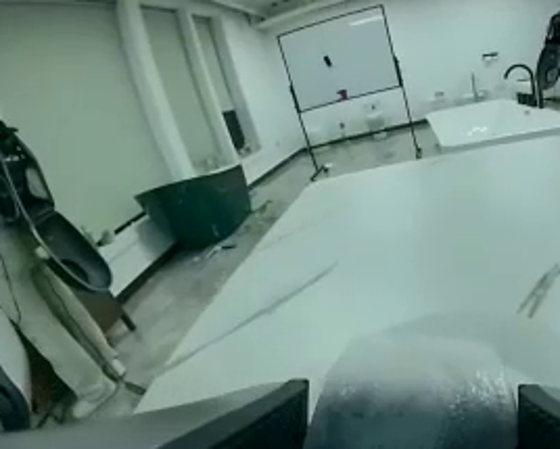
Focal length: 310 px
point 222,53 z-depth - 4.90 metres.
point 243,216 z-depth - 3.52 metres.
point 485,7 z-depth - 3.96 metres.
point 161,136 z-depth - 3.63 metres.
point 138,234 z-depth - 3.13 metres.
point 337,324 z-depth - 0.23 metres.
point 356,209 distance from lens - 0.42 metres.
